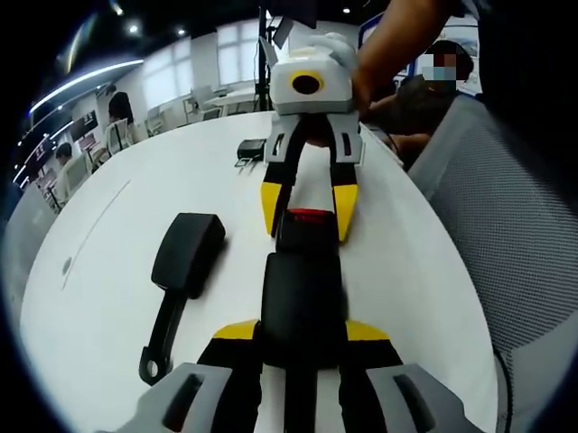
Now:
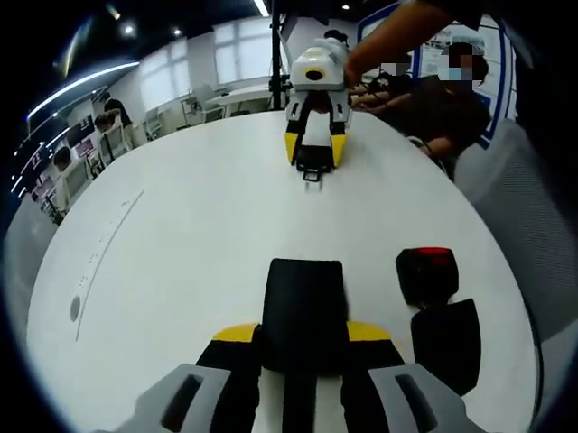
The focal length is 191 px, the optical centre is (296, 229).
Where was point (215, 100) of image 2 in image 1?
[213, 101]
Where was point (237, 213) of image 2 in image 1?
[182, 193]
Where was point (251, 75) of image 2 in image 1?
[252, 76]
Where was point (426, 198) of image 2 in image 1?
hidden
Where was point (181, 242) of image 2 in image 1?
[143, 213]
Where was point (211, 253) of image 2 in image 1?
[157, 218]
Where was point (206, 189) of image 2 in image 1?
[170, 178]
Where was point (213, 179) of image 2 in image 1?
[177, 170]
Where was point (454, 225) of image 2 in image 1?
[375, 202]
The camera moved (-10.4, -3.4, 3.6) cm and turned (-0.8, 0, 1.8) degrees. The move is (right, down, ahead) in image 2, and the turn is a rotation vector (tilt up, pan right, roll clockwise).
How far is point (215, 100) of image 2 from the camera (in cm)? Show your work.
In image 1: (213, 101)
Lens distortion: too large to triangulate
Estimated depth ≈ 151.4 cm
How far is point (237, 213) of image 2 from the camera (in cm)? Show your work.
In image 1: (182, 193)
Lens distortion: too large to triangulate
Estimated depth ≈ 20.4 cm
